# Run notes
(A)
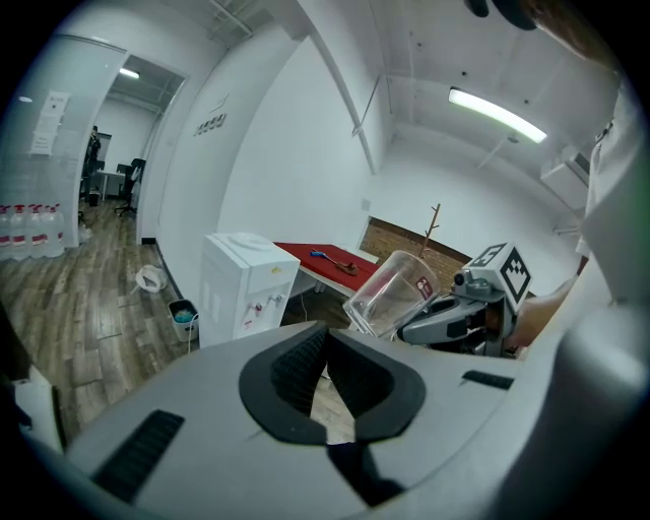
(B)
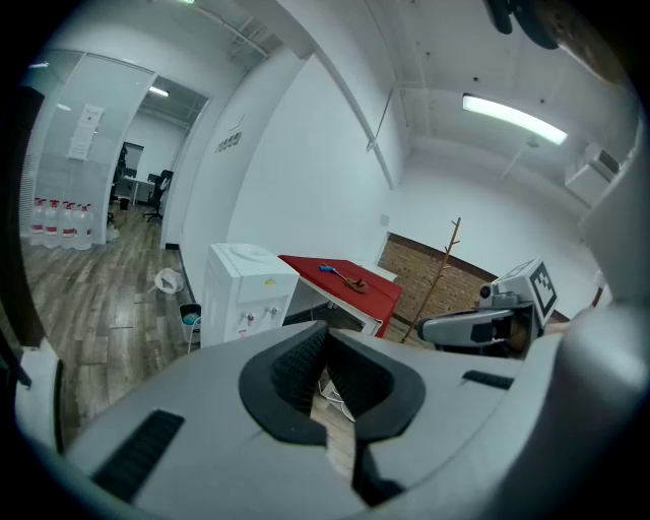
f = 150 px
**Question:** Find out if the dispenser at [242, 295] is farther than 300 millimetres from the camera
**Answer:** Yep.

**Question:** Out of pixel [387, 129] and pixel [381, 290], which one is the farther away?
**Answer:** pixel [387, 129]

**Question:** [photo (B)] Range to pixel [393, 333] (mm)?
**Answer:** 2150

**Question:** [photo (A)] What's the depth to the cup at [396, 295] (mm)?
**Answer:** 151

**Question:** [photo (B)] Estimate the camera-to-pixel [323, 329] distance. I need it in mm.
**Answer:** 99

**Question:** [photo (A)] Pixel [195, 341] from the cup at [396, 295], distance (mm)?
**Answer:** 1278

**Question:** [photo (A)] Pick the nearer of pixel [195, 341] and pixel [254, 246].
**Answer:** pixel [254, 246]

